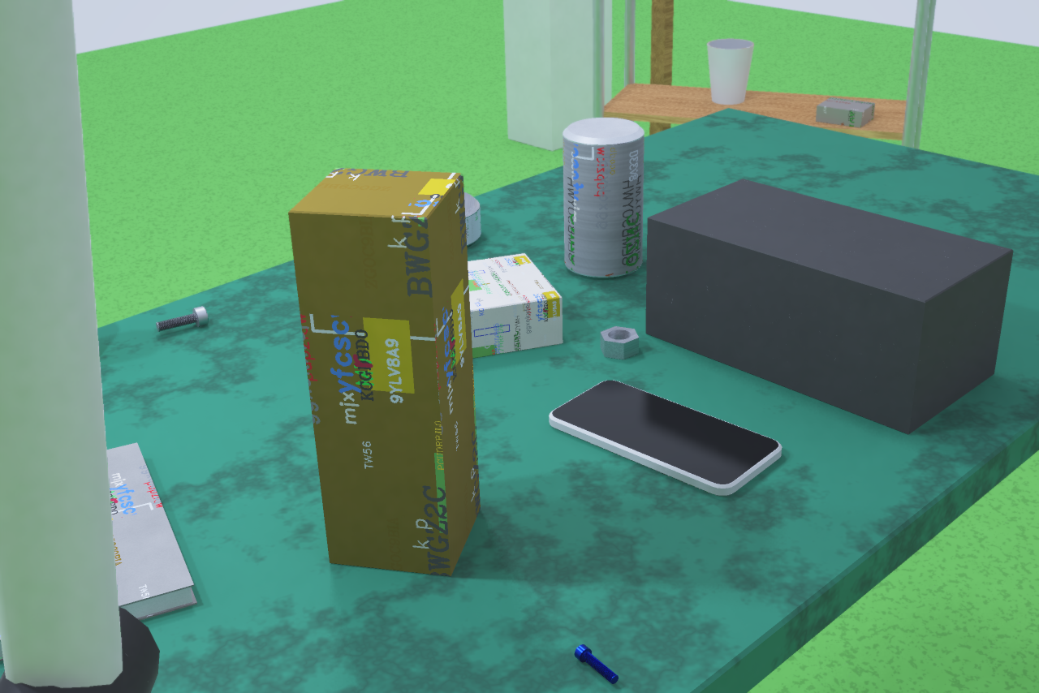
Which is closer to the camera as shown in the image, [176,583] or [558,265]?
[176,583]

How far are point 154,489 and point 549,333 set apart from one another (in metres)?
0.317

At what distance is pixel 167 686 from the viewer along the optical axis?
61.8 cm

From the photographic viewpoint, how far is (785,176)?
4.167 feet

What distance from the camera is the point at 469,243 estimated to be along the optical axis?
1117 mm

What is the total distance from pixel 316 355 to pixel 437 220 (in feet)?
0.317

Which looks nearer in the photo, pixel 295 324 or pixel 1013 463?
pixel 1013 463

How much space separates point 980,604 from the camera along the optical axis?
1.881 meters

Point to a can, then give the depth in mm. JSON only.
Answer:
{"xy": [603, 197], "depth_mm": 1013}

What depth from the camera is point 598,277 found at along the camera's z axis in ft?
3.427

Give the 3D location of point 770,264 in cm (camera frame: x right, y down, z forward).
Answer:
(16.9, -5.5, 84.5)

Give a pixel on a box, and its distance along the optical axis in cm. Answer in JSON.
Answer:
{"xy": [828, 299], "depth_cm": 82.0}

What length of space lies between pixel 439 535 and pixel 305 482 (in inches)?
5.41

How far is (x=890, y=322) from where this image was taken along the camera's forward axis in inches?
31.17

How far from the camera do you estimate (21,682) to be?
0.437 meters

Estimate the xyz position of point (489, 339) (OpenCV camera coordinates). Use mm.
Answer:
(-22, -5, 924)

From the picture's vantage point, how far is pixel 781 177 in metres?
1.268

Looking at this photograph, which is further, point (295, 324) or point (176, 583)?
point (295, 324)

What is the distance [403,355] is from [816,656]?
132.6 centimetres
